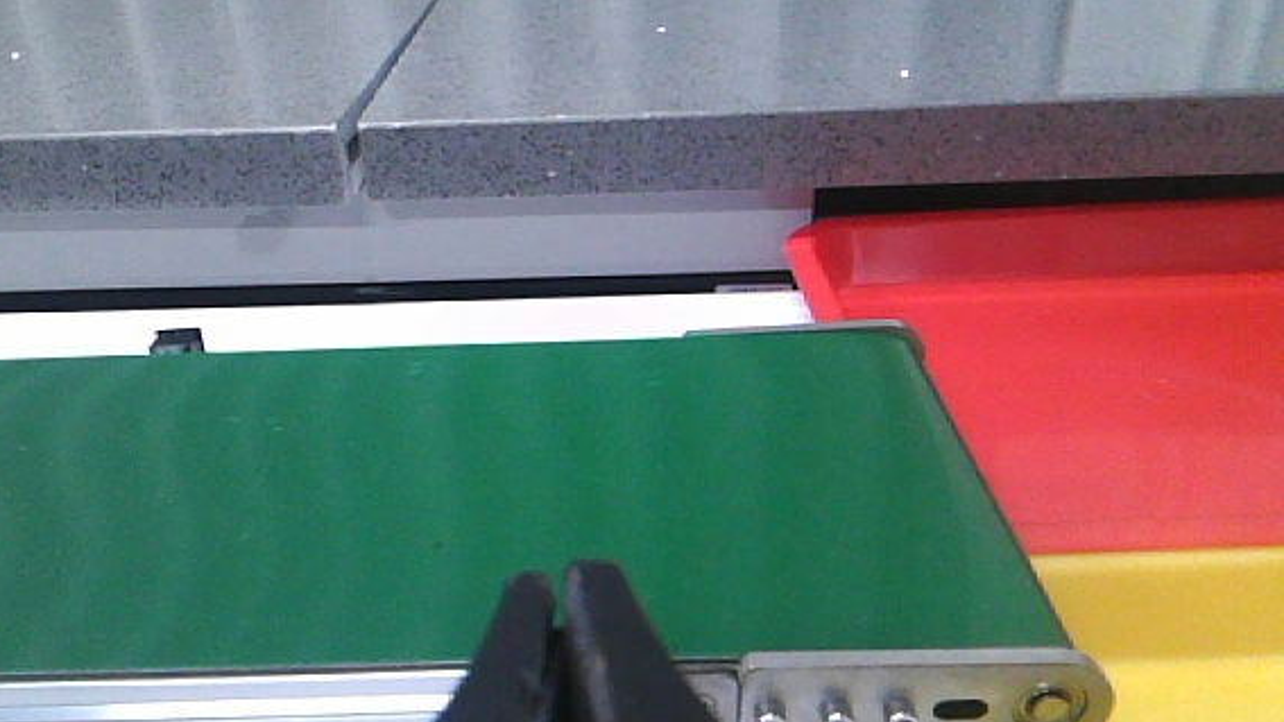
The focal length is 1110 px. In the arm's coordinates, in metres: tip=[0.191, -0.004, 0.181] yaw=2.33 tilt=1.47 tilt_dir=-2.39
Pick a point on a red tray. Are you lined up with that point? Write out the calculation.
Red tray: at (1056, 381)
Where the gripper would land if lowered straight down: below the picture
Offset right in the picture ≈ 0.204 m
Offset up in the picture ≈ 0.329 m
Picture right, in the arm's axes = (cos(yaw), sin(yaw)) = (cos(2.33), sin(2.33)) = (-0.688, 0.725)
Picture up, in the arm's axes = (-sin(yaw), cos(yaw)) = (-0.725, -0.688)
Move = offset right * picture right + offset up * picture up = 0.204 * (-0.688, 0.725) + 0.329 * (-0.725, -0.688) = (-0.379, -0.078) m
Goal = tip + move = (0.191, -0.004) + (-0.379, -0.078) = (-0.188, -0.082) m
Distance to move = sqrt((-0.379)^2 + (-0.078)^2) = 0.387 m
Lined up (within 0.02 m)? 0.387 >= 0.02, so no
